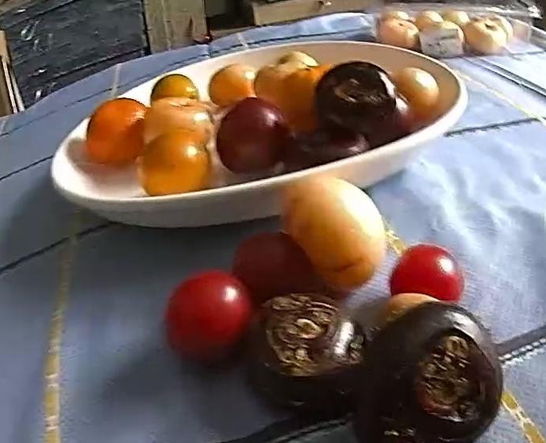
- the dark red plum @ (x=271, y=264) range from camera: 17.6 cm.
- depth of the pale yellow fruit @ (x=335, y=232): 16.8 cm.
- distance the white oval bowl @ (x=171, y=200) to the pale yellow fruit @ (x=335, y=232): 7.5 cm.
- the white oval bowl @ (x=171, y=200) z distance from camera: 20.4 cm.
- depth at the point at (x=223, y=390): 16.2 cm.
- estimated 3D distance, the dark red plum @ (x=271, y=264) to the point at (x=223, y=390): 4.8 cm.
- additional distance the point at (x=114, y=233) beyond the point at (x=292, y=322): 11.3 cm.
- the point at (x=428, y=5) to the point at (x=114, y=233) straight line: 41.3 cm.
